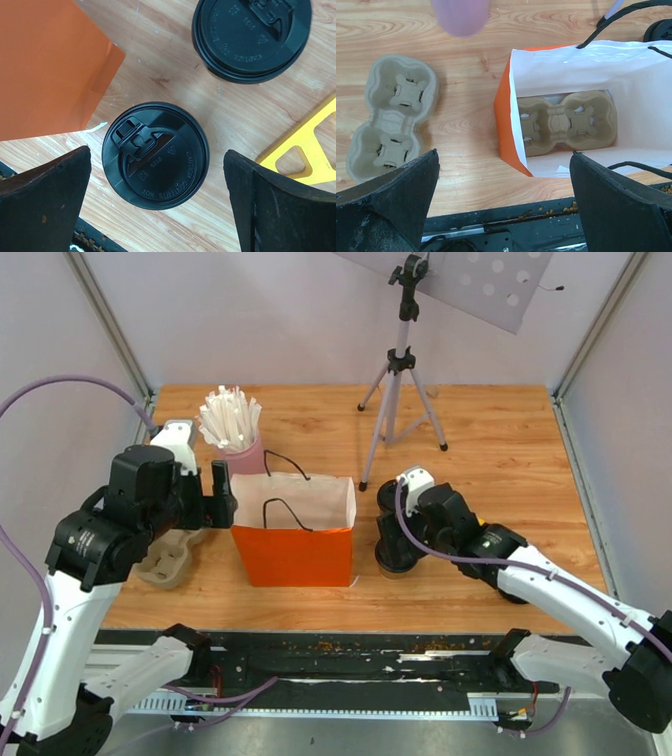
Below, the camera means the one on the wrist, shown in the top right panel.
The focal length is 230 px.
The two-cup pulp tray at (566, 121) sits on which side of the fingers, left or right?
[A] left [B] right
[B]
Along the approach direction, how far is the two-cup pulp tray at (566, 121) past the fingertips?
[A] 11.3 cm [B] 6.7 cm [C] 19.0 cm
[C]
